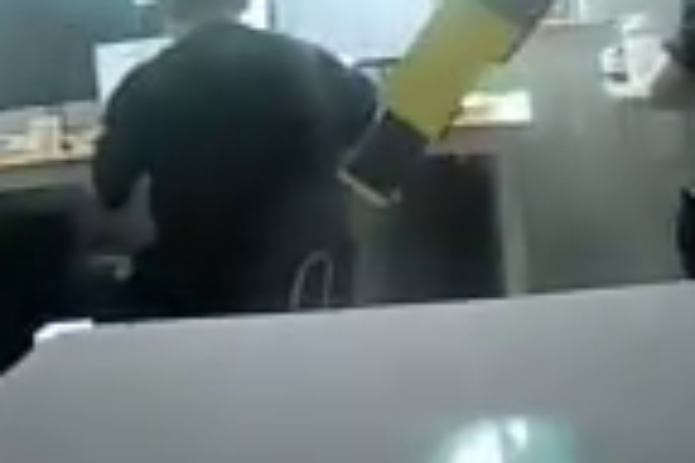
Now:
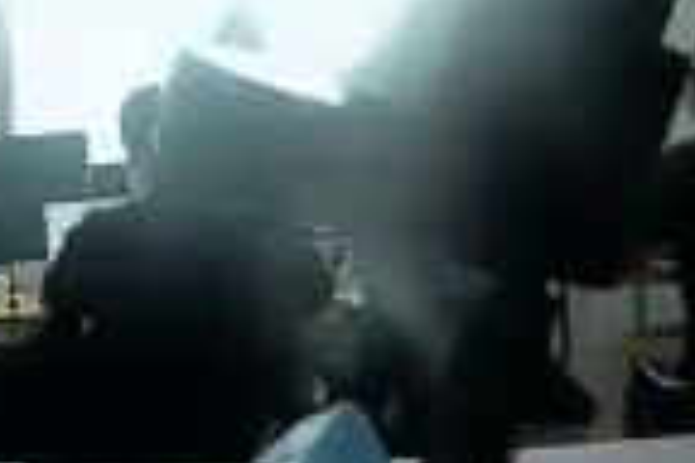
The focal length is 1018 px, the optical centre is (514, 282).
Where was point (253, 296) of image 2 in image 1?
[303, 139]
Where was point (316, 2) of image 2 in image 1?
out of view
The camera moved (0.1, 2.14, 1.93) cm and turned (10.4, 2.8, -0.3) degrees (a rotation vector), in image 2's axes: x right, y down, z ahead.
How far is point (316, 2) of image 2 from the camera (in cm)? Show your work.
In image 1: out of view, so can't triangulate
Depth by eye ≈ 263.8 cm
